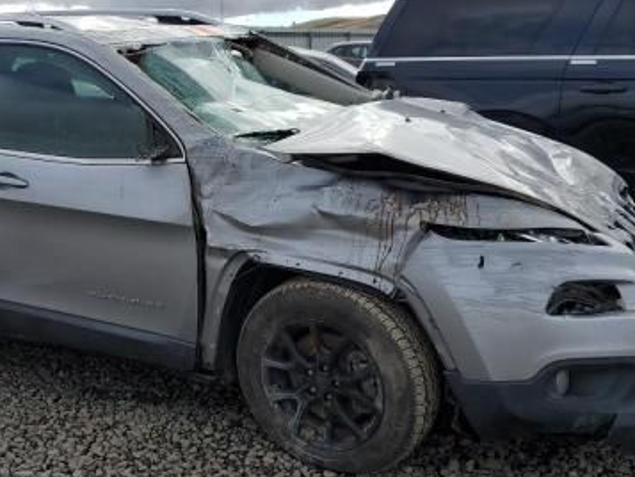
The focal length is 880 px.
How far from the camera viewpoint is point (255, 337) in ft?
10.5

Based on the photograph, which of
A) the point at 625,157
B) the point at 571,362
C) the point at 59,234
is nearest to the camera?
the point at 571,362

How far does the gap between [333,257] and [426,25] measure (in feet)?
12.8

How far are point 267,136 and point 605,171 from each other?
1521 millimetres

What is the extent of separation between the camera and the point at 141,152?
10.9ft

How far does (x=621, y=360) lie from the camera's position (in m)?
2.85

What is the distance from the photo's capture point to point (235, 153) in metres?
3.19

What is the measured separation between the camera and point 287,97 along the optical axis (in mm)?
4062

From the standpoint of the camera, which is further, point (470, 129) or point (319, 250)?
point (470, 129)

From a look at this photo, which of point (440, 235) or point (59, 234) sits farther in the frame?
point (59, 234)

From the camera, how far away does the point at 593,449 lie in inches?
135

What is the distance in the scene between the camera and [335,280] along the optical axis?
3.07m

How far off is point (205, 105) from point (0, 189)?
3.02 feet

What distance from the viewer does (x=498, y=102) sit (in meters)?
6.21

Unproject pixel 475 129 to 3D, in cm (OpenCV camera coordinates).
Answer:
(66, -46, 381)

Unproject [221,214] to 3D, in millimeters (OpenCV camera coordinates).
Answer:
(-348, -87, 3156)

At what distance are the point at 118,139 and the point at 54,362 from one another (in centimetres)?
136

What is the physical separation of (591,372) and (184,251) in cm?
147

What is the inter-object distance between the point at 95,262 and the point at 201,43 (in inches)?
47.3

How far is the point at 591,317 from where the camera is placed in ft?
9.38

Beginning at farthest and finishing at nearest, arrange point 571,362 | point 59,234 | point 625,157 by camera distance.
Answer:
point 625,157, point 59,234, point 571,362

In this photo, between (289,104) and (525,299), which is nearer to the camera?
(525,299)

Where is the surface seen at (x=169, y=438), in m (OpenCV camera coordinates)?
(-0.59, 0.80, 3.44)
